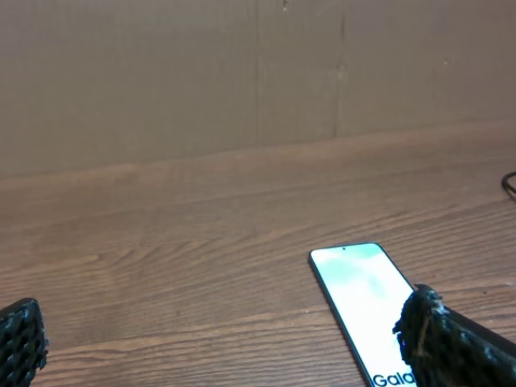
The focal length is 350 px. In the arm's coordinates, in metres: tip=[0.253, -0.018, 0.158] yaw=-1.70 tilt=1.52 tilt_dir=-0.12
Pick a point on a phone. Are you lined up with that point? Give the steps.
Phone: at (367, 286)
Spot straight below the gripper: below the image
Offset right in the image ≈ 0.129 m
Offset up in the image ≈ 0.166 m
Image right, in the arm's axes = (cos(yaw), sin(yaw)) = (cos(-1.70), sin(-1.70)) = (-0.129, -0.992)
Image up, in the arm's axes = (-sin(yaw), cos(yaw)) = (0.992, -0.129)
Move = offset right × image right + offset up × image up = 0.129 × (-0.129, -0.992) + 0.166 × (0.992, -0.129) = (0.148, -0.149) m
Target = tip + move = (0.253, -0.018) + (0.148, -0.149) = (0.401, -0.167) m
Distance to move = √(0.148² + (-0.149)²) = 0.210 m
Lined up (within 0.02 m)? 0.210 ≥ 0.02, so no
